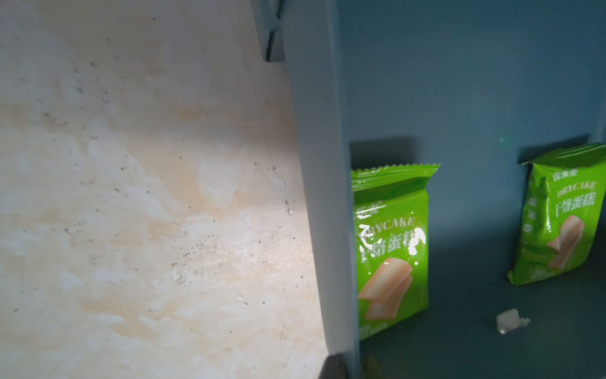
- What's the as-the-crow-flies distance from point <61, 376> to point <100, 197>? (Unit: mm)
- 123 millimetres
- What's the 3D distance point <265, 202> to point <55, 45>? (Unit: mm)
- 127 millimetres
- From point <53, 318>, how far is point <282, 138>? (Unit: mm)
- 179 millimetres
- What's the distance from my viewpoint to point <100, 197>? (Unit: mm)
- 177 millimetres
